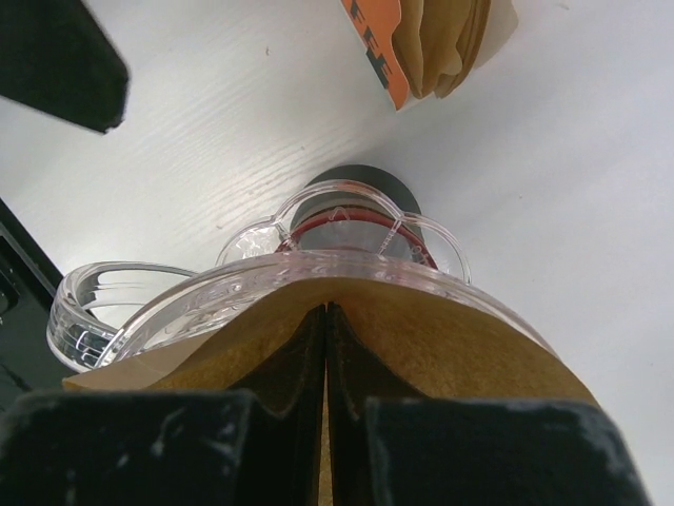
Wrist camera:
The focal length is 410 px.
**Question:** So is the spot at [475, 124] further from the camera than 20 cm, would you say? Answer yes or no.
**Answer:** yes

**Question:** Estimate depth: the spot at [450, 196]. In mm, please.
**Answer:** about 274 mm

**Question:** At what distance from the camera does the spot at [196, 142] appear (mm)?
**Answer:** about 274 mm

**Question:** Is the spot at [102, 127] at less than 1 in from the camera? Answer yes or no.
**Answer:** no

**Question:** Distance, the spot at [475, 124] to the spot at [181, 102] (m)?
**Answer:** about 0.190 m

